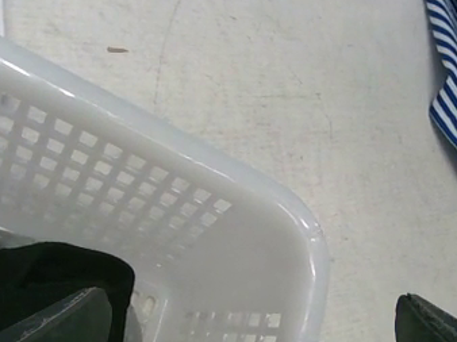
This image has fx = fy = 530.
Operator: Forward distance along the gripper's pointing direction, fingertips to the white basket at (58,161)?
Robot: Estimated 8.7 cm.
Operator: side-to-side offset of the white basket at (58,161) from fingertips
Robot: From here, 8.5 cm left.
